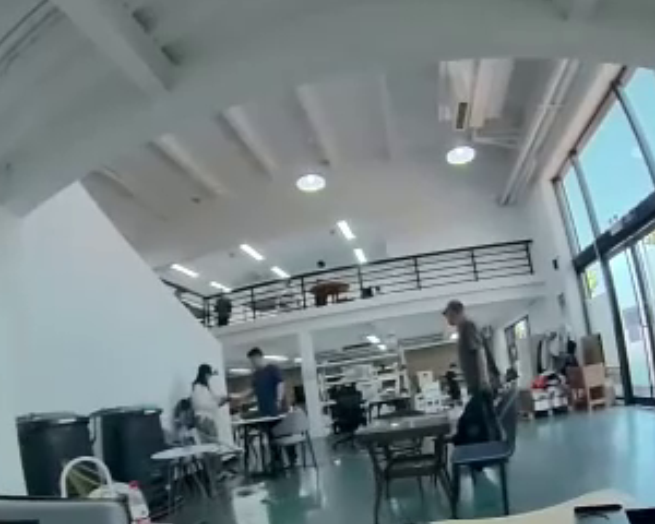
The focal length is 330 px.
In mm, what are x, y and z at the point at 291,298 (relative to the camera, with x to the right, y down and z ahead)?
(-818, 786, 7651)

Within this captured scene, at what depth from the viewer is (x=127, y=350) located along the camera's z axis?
3.504 meters

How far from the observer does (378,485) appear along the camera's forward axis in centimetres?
175.9

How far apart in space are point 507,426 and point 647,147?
12.691ft

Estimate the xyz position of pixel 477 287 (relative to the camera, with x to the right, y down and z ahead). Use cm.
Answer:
(293.7, 39.2, 619.5)

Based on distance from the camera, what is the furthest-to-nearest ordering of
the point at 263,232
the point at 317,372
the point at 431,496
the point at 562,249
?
the point at 263,232, the point at 317,372, the point at 562,249, the point at 431,496

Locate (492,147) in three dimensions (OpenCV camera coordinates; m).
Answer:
(3.201, -2.526, 6.424)

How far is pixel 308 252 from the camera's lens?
8233 mm

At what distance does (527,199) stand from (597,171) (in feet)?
7.261

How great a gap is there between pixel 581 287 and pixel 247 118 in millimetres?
6834

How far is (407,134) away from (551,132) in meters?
2.818

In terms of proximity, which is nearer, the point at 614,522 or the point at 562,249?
the point at 614,522

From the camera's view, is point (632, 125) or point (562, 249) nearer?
point (632, 125)

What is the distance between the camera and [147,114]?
3.022 metres

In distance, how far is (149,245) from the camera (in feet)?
29.029

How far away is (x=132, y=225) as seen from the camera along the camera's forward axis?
8859 mm

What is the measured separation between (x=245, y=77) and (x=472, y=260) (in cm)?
536.1

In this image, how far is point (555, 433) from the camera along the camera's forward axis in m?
2.836

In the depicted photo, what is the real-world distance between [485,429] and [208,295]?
7.361 meters

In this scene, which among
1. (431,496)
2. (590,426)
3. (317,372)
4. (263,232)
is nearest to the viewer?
(431,496)

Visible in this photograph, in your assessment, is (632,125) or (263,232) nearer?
(632,125)

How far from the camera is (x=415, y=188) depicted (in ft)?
23.915

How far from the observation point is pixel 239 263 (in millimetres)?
8735
